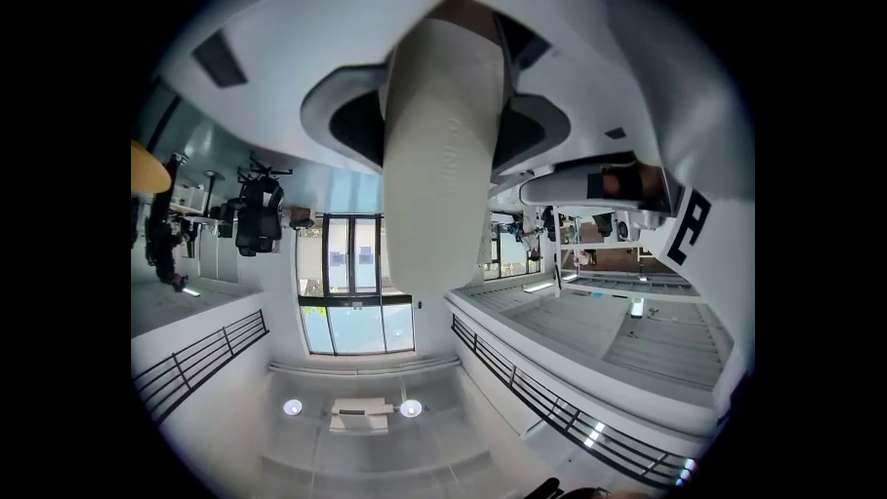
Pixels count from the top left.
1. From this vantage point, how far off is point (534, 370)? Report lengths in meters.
1.41 metres
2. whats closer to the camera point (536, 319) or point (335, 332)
point (536, 319)
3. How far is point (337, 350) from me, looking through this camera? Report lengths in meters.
3.69 metres
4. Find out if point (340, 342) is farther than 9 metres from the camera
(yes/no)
no
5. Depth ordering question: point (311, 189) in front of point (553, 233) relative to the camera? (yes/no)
yes
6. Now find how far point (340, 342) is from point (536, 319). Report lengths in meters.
5.67 metres
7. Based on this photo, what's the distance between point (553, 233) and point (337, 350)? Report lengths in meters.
9.16 metres
